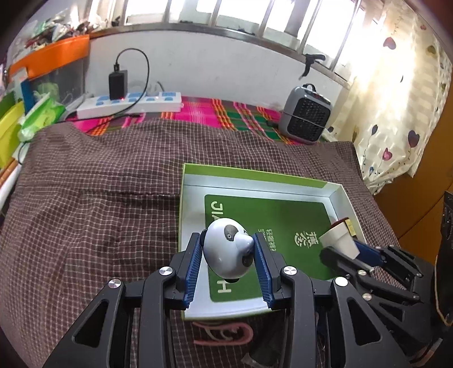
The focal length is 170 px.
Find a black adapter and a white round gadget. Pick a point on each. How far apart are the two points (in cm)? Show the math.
Black adapter: at (117, 78), depth ~ 25.5 cm
White round gadget: at (227, 243), depth ~ 10.9 cm
Gap in the image plane ~ 35.7 cm
Depth gap = 25.5 - 10.9 = 14.6 cm
Total distance = sqrt(gap in the image plane**2 + depth gap**2) = sqrt(35.7**2 + 14.6**2) = 38.6 cm
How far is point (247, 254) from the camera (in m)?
0.109
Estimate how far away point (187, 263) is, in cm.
8.4
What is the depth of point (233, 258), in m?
0.106
